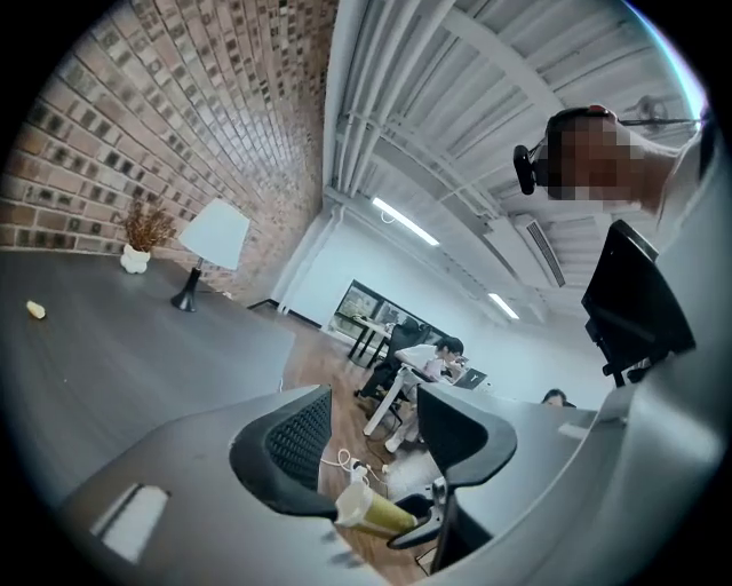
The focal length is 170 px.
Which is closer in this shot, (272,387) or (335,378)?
(272,387)

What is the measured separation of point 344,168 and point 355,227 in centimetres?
150.1

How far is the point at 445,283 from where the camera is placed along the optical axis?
4.237 meters

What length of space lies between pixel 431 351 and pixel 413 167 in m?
2.132

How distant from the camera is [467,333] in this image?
15.008ft

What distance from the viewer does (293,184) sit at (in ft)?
5.391

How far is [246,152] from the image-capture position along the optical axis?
2.496 ft

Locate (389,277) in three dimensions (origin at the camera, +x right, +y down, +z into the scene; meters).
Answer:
(0.449, -0.415, 3.915)

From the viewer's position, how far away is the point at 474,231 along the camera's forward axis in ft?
7.021

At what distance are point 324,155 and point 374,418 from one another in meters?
2.963

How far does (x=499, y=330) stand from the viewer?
14.083 feet

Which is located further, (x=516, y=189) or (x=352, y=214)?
(x=352, y=214)

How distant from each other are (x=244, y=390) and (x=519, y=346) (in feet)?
16.475

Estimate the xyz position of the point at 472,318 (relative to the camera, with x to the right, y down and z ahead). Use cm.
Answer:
(297.6, 66.5, 455.9)

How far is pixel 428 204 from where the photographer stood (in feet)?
8.233

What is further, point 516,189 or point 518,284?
point 518,284

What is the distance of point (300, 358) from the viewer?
2.075 m
